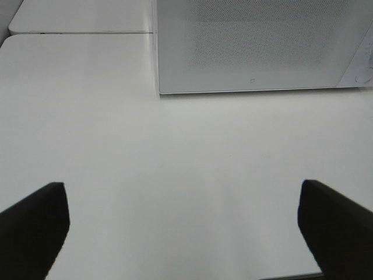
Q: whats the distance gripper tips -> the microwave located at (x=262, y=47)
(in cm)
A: About 41.3 cm.
